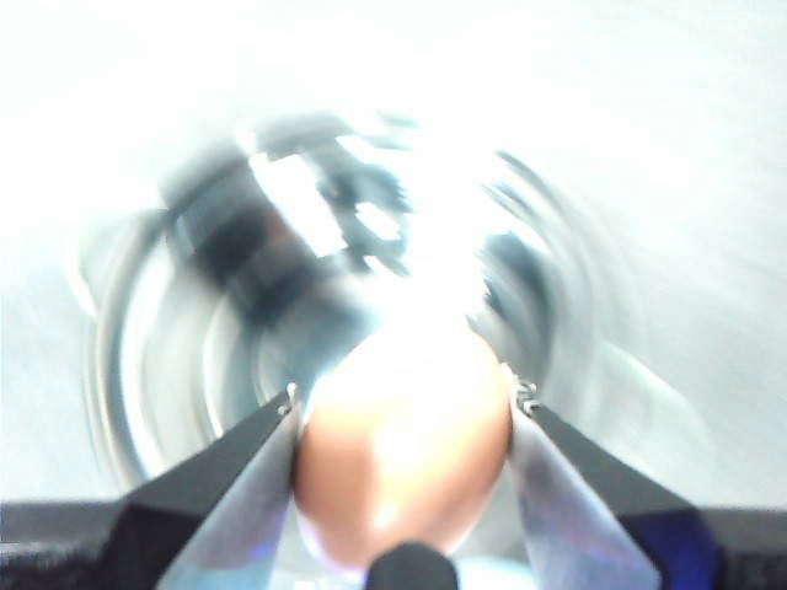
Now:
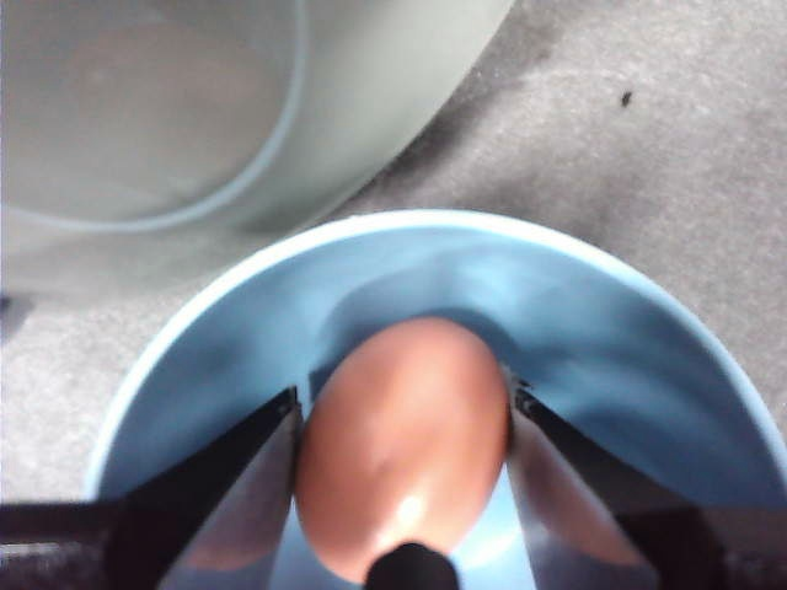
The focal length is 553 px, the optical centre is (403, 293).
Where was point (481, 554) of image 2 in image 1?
out of view
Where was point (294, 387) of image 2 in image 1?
on the gripper
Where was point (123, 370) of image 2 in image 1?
out of view
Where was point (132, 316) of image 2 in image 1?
out of view
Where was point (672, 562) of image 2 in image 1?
on the gripper
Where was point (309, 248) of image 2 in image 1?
out of view
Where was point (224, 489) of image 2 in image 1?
on the gripper
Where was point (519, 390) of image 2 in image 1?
on the gripper
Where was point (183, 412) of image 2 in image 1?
out of view
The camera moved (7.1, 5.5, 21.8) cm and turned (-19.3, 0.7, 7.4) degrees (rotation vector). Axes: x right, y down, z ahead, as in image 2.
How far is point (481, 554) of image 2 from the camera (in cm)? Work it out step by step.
Same point in image 1: out of view, so can't triangulate
Depth ≈ 13.6 cm
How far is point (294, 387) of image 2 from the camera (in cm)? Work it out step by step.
Same point in image 1: it moves with the camera, so can't triangulate
Depth ≈ 12.5 cm
